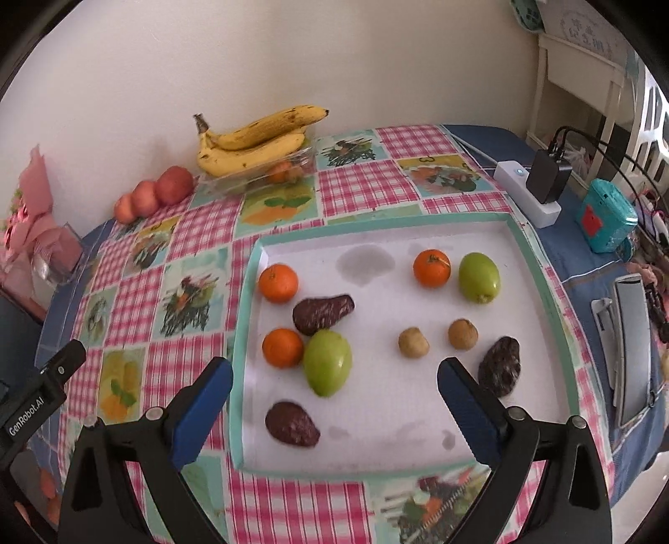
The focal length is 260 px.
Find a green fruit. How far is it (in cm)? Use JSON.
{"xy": [326, 361], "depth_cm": 18.5}
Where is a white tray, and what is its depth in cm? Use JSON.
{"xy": [389, 422], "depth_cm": 18.3}
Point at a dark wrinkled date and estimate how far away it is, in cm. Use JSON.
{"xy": [289, 424], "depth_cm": 16.9}
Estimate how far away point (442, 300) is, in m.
0.228
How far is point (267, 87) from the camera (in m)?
0.349
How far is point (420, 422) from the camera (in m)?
0.177
